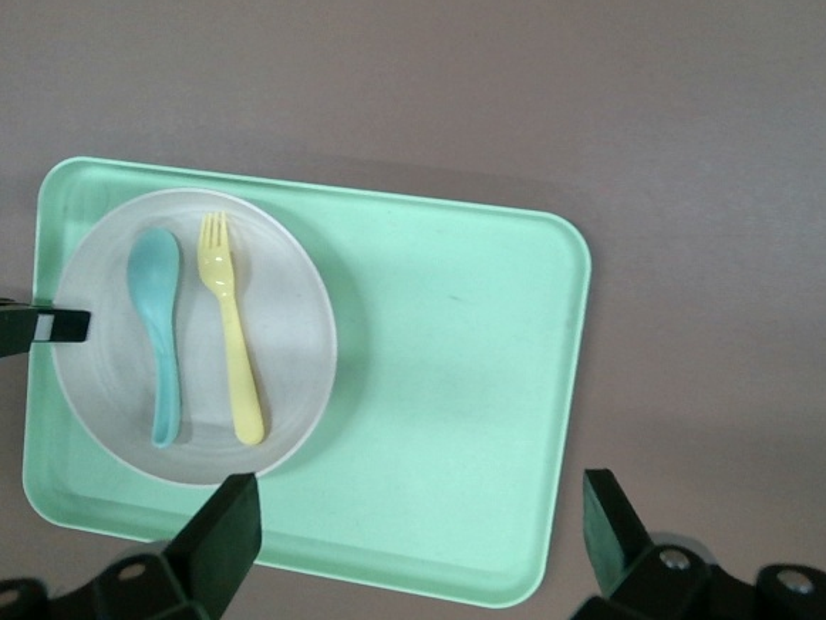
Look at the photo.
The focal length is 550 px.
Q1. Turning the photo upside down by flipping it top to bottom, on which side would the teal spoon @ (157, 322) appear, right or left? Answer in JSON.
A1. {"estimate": "left"}

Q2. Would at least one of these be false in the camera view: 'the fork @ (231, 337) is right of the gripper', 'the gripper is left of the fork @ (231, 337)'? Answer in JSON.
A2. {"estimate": "yes"}

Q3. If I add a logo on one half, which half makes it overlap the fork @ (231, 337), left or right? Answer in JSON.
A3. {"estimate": "left"}

